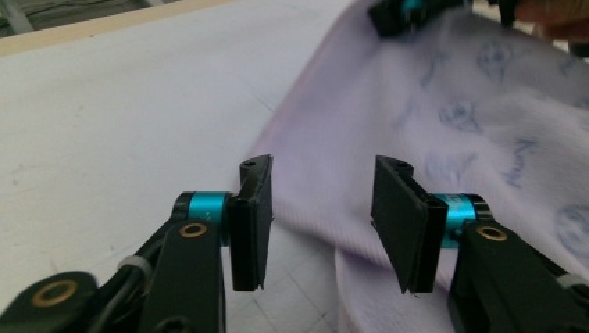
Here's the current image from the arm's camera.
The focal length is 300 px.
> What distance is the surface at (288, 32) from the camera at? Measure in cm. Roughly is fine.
Around 29 cm.
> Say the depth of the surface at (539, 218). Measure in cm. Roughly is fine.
That's 14 cm.
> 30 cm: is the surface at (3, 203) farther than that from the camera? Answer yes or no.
no
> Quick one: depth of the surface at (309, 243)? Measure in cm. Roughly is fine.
I'd estimate 15 cm.
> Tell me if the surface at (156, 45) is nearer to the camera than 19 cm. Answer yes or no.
no
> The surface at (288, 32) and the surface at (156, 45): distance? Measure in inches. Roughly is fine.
About 5 in.
